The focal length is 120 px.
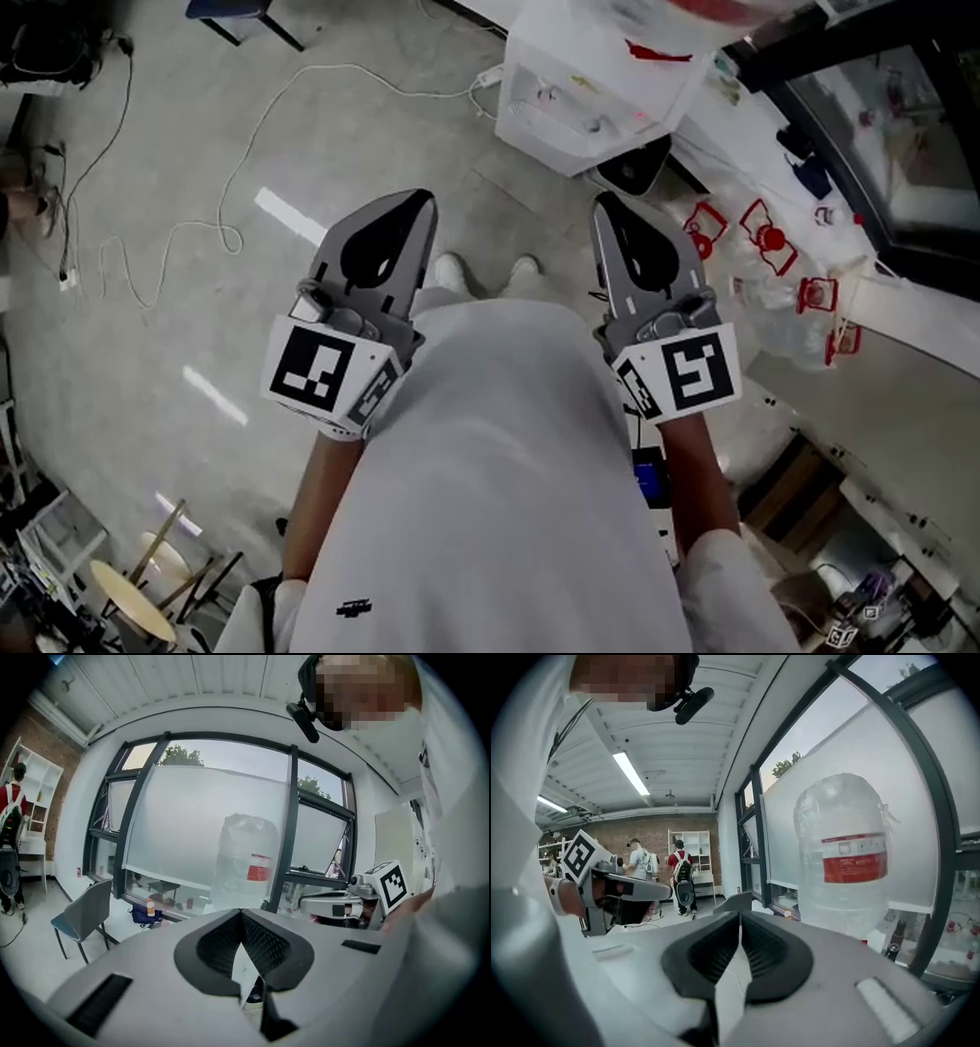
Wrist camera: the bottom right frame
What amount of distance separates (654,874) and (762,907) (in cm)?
211.6

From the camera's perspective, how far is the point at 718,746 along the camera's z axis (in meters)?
1.545

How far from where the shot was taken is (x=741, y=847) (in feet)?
8.241

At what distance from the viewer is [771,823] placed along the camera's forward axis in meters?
1.520

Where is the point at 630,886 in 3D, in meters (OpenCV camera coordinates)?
(-0.151, 0.051, 0.137)

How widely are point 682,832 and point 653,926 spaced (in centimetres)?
225.3

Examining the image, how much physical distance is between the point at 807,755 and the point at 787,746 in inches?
14.91

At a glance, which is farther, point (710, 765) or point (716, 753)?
point (710, 765)

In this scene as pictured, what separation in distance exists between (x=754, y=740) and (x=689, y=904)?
9.492ft

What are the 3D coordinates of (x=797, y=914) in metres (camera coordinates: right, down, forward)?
(0.674, 0.696, 1.149)

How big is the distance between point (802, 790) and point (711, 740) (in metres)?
1.541

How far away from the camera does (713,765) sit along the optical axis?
198.0cm

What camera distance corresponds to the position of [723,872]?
3.101m

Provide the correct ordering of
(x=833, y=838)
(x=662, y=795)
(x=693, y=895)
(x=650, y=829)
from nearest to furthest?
(x=833, y=838) → (x=693, y=895) → (x=662, y=795) → (x=650, y=829)

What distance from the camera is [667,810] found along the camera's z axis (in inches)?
112.99

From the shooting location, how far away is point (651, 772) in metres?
1.823

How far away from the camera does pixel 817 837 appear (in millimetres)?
252

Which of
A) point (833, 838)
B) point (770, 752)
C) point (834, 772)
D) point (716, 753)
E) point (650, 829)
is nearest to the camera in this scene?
point (833, 838)

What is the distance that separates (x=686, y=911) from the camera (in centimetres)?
242.4

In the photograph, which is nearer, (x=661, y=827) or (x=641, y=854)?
(x=641, y=854)

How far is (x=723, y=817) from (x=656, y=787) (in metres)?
1.742

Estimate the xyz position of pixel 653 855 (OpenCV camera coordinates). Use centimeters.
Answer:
(-163.9, 9.4, 214.6)

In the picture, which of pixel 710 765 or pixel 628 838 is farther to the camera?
pixel 628 838
